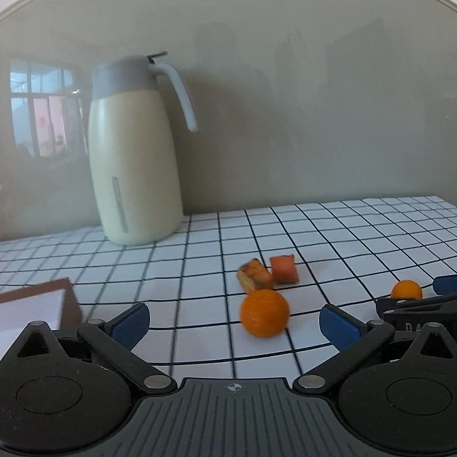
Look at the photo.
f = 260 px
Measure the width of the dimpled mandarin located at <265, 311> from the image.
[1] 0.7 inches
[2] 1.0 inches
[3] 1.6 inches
3
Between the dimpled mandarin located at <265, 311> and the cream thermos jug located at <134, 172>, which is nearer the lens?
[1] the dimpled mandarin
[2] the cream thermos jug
1
